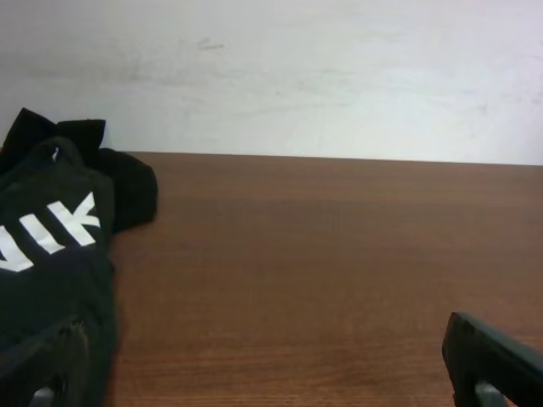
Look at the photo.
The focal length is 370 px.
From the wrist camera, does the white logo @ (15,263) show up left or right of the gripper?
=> Left.
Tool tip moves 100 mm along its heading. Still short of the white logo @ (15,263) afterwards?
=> Yes.
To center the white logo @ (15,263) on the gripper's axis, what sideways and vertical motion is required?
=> Left: 231 mm, down: 123 mm.
